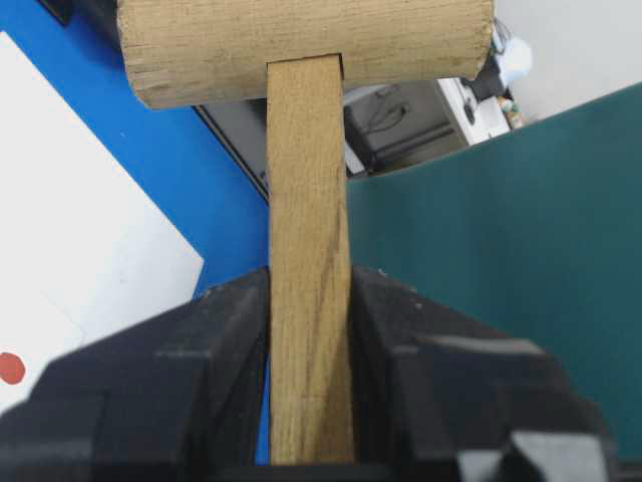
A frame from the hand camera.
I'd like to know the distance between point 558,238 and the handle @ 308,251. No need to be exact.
Around 17 inches, point to point.
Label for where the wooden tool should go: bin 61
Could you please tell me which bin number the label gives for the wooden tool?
Bin 61
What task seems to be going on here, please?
Gripping or holding a wooden tool
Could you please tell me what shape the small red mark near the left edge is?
The small red mark is round, like a dot.
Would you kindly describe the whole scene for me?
A wooden object with a wide head and a narrow, flat handle is in front of the camera, with dark gripper fingers at the bottom of the view. Behind it are a blue surface with a white area on the left and a dark green surface on the right. Some blurry equipment and a pale wall or floor can be seen towards the top.
